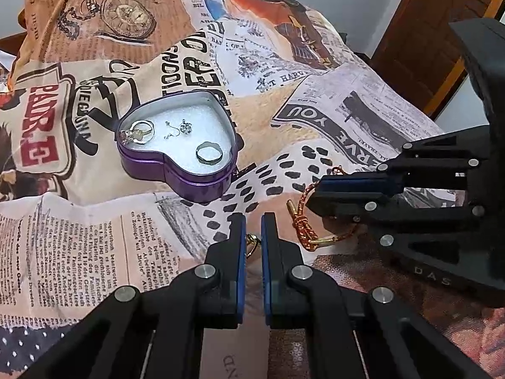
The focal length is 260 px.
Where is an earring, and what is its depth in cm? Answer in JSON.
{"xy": [183, 128], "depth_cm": 21.8}
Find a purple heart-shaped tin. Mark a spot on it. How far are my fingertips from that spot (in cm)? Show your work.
Where the fingertips would meet: at (254, 223), depth ≈ 13.1 cm
Purple heart-shaped tin: at (152, 168), depth ≈ 18.9 cm
Forward = object depth − fingertip depth = 18.9 − 13.1 = 5.8 cm
Right of the fingertips ≈ -7.9 cm
Down from the fingertips ≈ -2.5 cm
Total distance = √(forward² + right² + down²) = √(5.8² + (-7.9)² + (-2.5)²) = 10.1 cm
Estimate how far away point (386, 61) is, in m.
1.884
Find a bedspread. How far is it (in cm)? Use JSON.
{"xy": [55, 221], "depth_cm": 14.1}
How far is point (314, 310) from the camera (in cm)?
6.1
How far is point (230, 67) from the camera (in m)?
0.330
